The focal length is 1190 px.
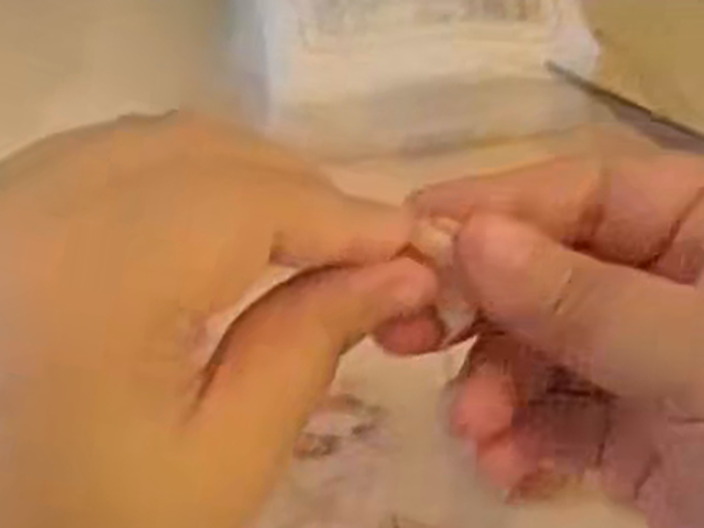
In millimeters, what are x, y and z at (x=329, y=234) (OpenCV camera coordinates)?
(-4, -5, 220)

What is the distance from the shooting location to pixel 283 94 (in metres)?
0.413

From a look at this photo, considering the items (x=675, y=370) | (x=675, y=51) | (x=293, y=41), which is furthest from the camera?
(x=675, y=51)

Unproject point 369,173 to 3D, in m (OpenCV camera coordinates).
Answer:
(0.006, -0.032, 0.422)

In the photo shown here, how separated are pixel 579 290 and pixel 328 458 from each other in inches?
5.59

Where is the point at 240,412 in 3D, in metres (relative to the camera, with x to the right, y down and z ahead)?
(-0.021, 0.027, 0.220)

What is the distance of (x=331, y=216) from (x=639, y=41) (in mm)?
438

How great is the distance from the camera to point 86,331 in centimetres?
20.2

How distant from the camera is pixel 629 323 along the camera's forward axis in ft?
0.736

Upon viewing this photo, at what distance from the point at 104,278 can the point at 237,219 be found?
0.025 meters

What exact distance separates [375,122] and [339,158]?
1.8 centimetres

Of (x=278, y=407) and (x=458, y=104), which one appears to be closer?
(x=278, y=407)

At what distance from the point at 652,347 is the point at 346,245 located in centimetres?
6.1

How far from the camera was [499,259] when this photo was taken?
23.4 cm

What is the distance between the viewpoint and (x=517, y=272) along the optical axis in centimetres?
23.3

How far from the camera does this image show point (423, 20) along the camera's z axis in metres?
0.420

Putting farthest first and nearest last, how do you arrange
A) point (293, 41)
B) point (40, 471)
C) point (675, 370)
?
point (293, 41)
point (675, 370)
point (40, 471)

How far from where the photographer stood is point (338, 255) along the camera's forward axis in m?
0.224

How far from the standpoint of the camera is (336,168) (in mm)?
419

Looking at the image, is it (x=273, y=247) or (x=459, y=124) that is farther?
(x=459, y=124)

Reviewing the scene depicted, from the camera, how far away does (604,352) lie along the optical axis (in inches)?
8.90

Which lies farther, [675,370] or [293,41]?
[293,41]
